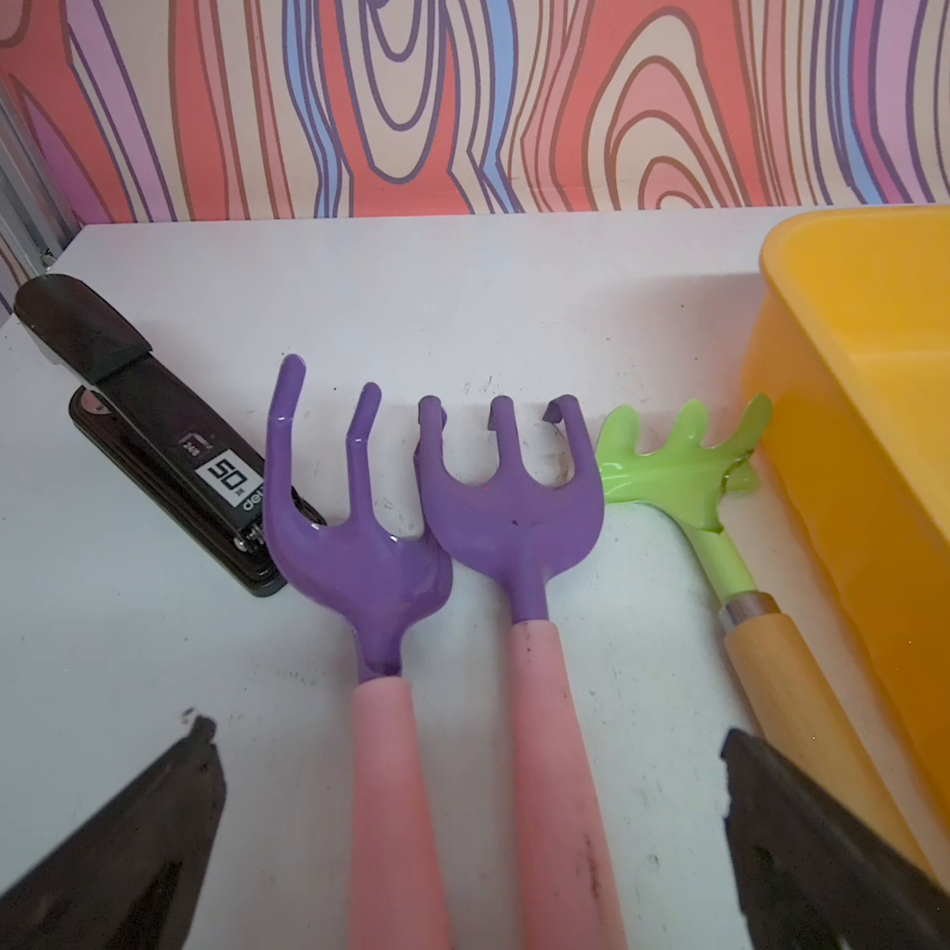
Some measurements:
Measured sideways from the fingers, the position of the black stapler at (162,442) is 0.106 m left.
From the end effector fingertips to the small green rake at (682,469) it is 0.163 m.
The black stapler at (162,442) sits 0.187 m from the camera.
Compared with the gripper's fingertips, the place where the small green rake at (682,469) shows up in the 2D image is higher.
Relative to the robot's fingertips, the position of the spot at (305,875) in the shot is lower.
